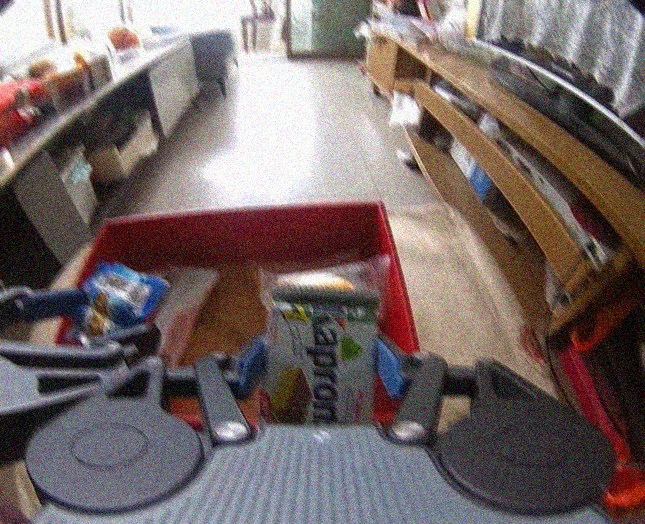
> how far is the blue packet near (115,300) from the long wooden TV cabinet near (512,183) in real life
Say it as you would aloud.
Twenty-one inches
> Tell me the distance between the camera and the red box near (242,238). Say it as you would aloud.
Eleven inches
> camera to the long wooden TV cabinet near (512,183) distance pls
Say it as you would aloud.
Sixteen inches
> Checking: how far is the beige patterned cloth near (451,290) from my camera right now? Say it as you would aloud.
Eleven inches
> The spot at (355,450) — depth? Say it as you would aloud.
Two inches
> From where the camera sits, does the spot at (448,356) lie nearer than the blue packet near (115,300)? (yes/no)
No
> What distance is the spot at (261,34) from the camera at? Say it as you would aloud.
Ninety-one inches
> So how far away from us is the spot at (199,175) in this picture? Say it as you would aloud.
Thirty-five inches
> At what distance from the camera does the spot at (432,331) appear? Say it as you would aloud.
Ten inches
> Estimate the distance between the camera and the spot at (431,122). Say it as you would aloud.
Thirty inches
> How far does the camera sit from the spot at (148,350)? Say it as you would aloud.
Five inches
